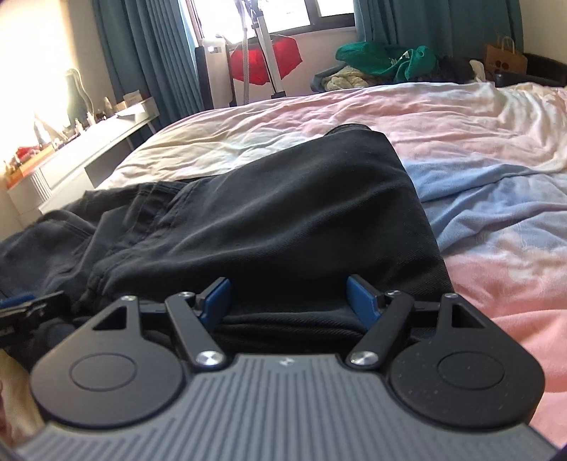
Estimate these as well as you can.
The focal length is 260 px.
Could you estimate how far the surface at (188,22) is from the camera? 1.403 m
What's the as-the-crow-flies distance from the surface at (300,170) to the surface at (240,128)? 0.360 m
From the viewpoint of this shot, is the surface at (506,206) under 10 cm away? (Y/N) N
